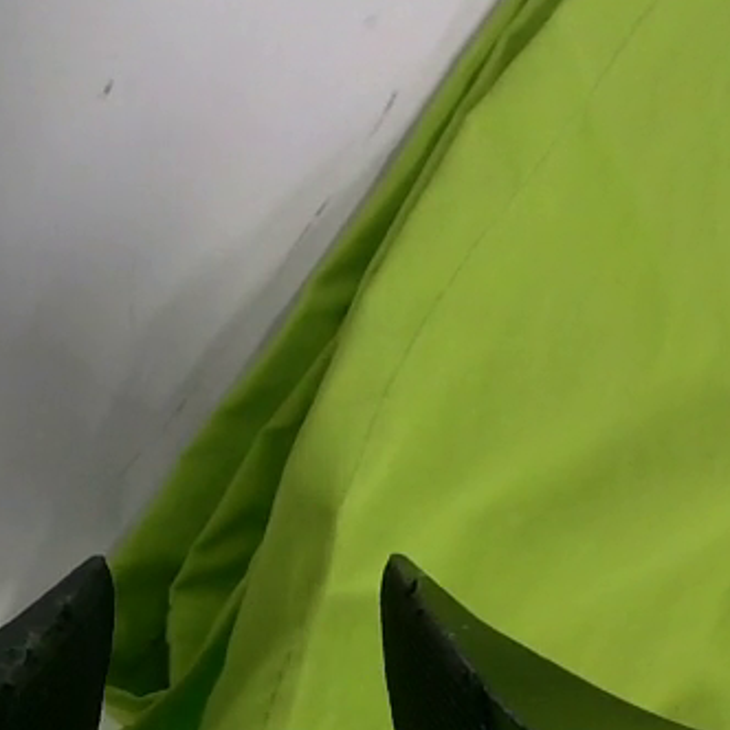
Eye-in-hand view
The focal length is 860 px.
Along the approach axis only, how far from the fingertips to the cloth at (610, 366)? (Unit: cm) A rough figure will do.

7 centimetres

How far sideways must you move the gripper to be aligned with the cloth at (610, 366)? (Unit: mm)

87 millimetres right

